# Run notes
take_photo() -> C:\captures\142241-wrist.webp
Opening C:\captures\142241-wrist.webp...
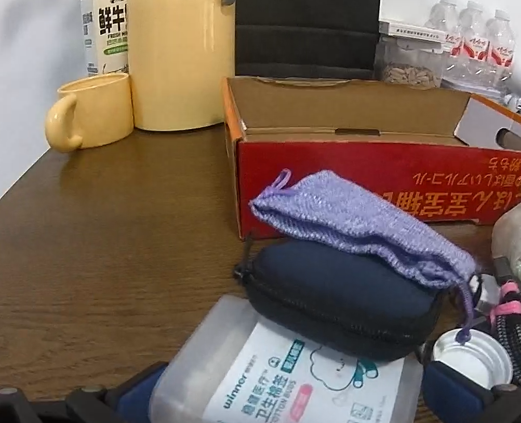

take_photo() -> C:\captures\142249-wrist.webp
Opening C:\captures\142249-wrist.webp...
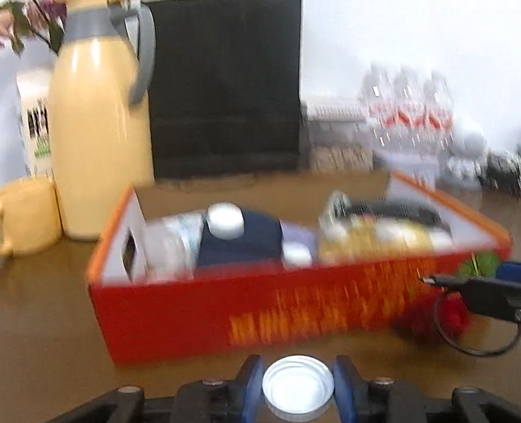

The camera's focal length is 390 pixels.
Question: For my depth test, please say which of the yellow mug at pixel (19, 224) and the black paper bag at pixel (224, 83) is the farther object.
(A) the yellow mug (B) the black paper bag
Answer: (B)

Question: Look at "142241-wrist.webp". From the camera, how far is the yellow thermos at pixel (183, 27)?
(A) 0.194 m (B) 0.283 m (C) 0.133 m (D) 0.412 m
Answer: (D)

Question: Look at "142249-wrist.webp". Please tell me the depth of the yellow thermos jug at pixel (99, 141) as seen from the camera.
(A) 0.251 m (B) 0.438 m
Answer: (B)

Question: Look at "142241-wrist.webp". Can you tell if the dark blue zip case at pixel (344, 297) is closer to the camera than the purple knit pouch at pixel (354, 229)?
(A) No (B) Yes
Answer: (B)

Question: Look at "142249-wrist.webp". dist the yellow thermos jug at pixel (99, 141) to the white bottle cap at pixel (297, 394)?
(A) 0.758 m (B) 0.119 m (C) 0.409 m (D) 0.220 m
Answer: (C)

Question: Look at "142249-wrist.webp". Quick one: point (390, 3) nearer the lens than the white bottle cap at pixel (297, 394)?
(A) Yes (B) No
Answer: (B)

